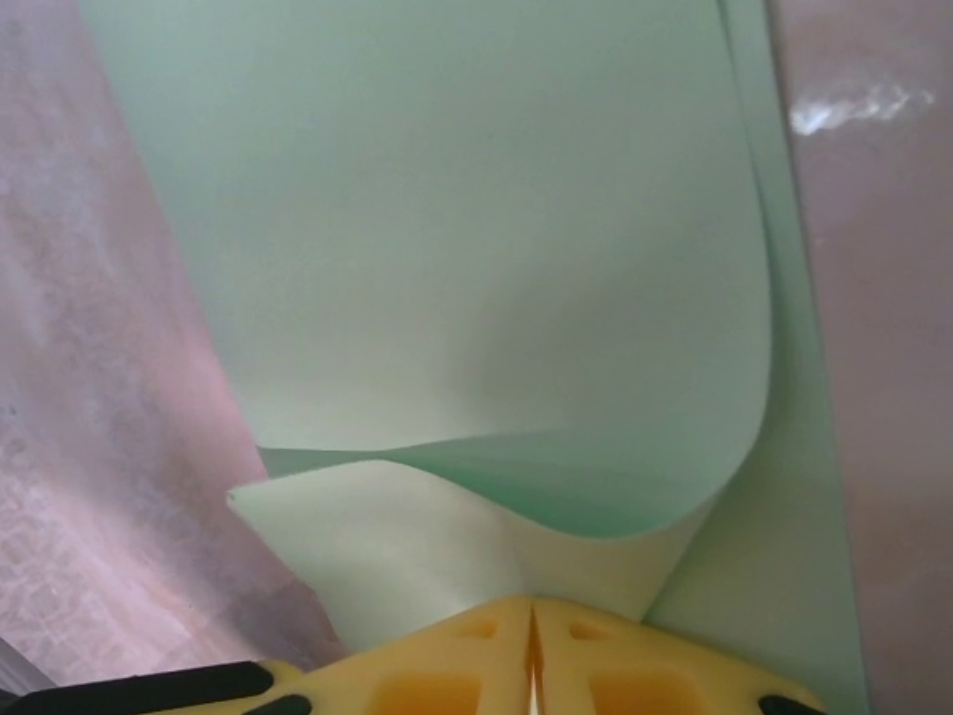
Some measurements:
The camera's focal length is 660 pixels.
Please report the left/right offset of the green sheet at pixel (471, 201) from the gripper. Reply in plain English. Probably 0.7 centimetres to the left.
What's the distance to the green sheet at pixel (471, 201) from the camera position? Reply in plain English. The depth is 6.9 centimetres.
